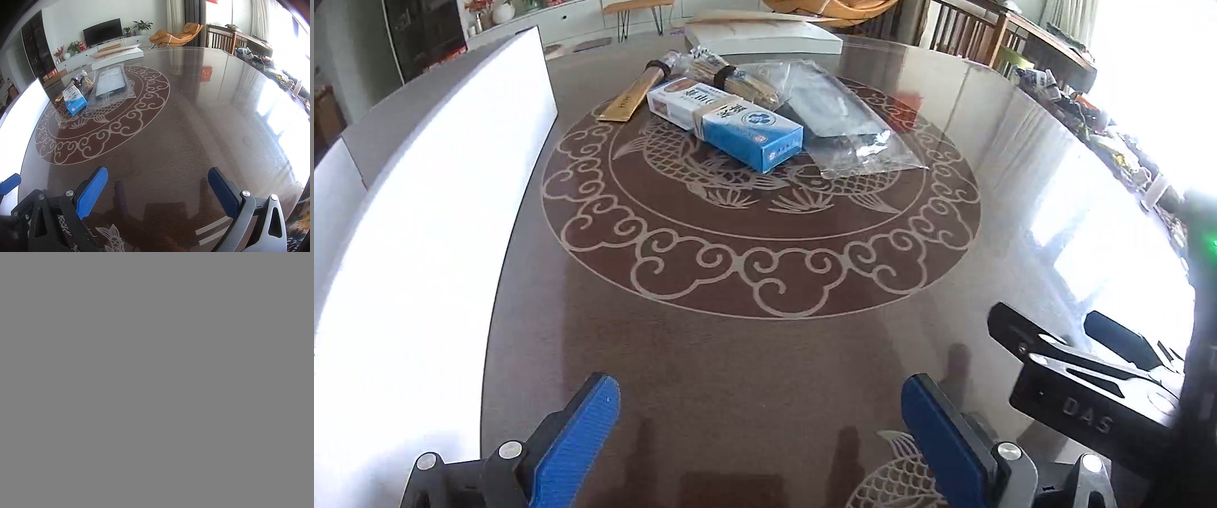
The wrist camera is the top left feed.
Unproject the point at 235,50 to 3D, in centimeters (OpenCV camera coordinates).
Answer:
(61.0, -63.9, 60.1)

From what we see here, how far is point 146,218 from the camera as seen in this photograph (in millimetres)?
98

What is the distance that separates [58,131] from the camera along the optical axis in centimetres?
18.2

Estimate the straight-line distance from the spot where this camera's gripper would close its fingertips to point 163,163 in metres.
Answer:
0.009

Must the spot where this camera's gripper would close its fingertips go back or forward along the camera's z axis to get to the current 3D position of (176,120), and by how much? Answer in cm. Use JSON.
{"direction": "forward", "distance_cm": 4.6}

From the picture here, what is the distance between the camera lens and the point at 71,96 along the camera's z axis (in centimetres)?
20.9

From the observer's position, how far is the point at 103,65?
37.2 cm

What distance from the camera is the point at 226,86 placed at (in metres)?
0.235

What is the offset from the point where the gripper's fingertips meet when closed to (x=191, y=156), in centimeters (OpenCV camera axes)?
(4.0, -0.9, 0.9)

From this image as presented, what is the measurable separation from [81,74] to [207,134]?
0.369 m

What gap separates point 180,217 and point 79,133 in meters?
0.196

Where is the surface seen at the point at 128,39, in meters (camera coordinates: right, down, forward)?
(-0.636, -2.105, 2.017)

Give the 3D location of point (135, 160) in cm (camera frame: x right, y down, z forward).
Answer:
(-2.5, 3.3, 13.9)

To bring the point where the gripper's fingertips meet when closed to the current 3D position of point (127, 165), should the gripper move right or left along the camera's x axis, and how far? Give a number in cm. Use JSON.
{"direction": "left", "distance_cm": 3.7}

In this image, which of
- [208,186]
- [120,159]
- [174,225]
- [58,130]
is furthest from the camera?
[58,130]

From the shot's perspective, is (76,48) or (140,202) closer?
(140,202)

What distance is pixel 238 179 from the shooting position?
0.112 m

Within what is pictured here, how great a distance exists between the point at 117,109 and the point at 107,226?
0.594 feet

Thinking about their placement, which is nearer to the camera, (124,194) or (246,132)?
(124,194)

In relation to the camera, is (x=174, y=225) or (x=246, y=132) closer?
(x=174, y=225)

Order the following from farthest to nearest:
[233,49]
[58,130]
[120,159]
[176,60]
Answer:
[233,49] > [176,60] > [58,130] > [120,159]

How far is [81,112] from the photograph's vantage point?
20.8 cm

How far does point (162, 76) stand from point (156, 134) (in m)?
0.176

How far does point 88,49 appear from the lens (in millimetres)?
1927

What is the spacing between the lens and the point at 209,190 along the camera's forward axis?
110mm

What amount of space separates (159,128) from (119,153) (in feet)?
0.215

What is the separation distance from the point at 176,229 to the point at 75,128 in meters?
0.218
